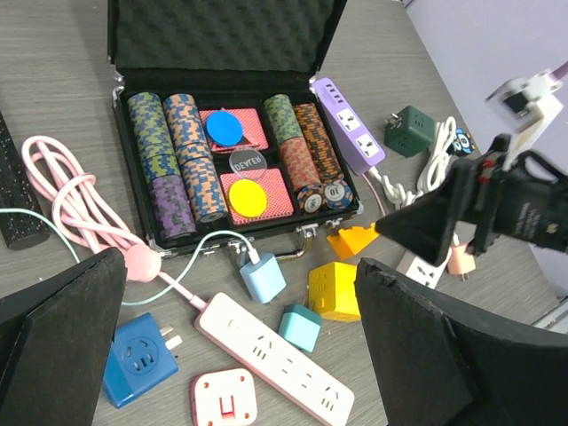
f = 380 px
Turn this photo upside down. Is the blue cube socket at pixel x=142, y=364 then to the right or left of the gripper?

right

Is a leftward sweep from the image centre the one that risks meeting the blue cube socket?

yes

